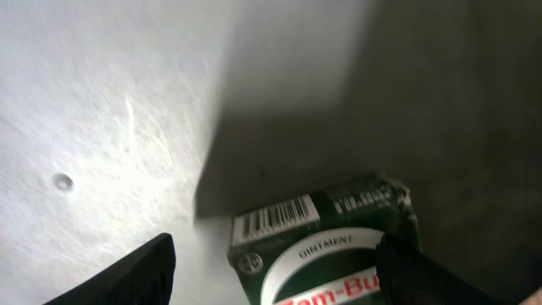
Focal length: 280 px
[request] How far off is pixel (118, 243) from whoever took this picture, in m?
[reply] approx. 0.109 m
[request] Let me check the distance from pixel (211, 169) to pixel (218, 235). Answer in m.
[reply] approx. 0.028 m
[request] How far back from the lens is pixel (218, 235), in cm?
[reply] approx. 11.0 cm
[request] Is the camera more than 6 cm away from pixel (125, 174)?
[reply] yes
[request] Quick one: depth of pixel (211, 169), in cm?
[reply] approx. 10.2 cm
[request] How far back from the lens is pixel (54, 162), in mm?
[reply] approx. 98 mm
